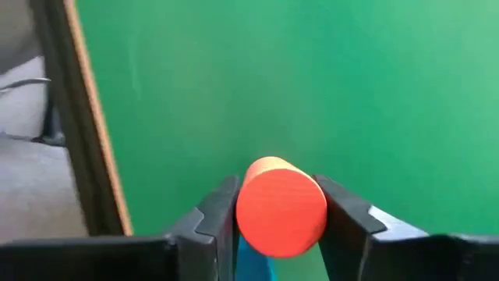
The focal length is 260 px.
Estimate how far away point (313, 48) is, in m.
0.142
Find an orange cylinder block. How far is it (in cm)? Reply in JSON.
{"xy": [281, 207], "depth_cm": 8.0}
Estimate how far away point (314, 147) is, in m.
0.141
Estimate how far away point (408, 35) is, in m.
0.140
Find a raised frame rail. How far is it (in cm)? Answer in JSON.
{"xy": [86, 117], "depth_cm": 14.7}
